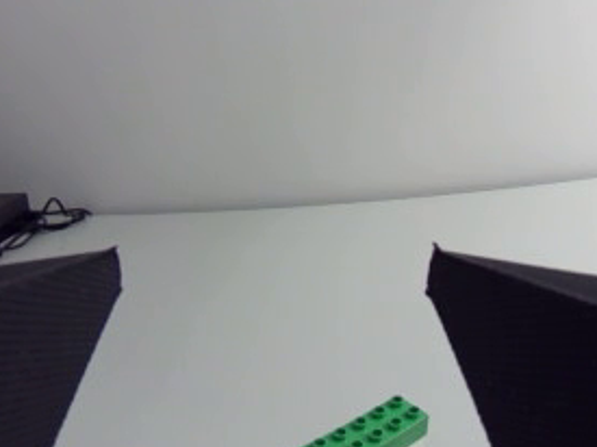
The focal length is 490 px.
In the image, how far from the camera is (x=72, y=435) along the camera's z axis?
1.048 feet

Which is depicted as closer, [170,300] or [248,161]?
[170,300]

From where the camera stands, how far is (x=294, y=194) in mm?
818

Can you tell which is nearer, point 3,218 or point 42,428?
point 42,428

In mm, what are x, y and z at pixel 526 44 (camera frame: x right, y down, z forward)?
(385, -281, 718)

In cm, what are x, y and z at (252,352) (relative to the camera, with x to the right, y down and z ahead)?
(-3.9, 11.6, 42.8)

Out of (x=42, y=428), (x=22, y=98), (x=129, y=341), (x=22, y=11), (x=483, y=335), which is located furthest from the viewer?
(x=22, y=98)

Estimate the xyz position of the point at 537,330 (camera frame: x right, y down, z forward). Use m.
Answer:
(0.042, 0.020, 0.079)

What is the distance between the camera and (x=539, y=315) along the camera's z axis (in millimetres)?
79

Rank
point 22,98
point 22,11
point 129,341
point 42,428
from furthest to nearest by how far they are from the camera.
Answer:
point 22,98, point 22,11, point 129,341, point 42,428

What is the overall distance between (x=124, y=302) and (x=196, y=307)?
85 millimetres

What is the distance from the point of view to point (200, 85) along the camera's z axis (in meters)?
0.753

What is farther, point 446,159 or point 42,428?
point 446,159

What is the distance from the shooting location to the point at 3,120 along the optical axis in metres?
0.777

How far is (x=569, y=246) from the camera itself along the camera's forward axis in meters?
0.550

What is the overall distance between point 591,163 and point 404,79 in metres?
0.398

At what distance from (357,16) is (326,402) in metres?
0.578

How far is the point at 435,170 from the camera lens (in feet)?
2.622

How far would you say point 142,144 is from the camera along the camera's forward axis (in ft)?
2.593

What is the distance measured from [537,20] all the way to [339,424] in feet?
2.302

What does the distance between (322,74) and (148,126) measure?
29.9 centimetres

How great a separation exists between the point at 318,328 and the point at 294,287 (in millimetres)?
93

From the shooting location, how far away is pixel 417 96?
755mm
